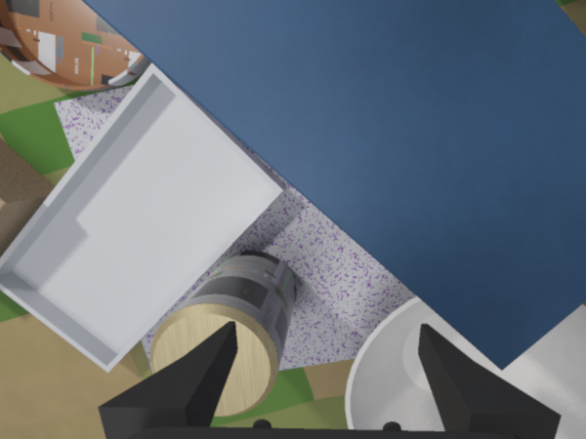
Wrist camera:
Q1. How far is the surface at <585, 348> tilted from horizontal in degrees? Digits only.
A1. 56

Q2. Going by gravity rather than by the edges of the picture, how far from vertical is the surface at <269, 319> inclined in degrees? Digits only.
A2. 0

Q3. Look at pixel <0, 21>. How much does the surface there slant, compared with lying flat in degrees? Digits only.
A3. 74

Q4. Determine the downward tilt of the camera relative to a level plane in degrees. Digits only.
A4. 77

